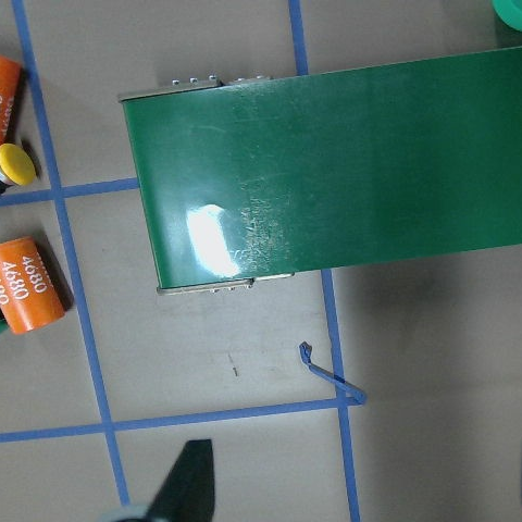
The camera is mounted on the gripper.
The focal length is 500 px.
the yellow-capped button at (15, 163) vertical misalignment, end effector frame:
up: 11 cm
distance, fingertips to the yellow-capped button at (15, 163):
43 cm
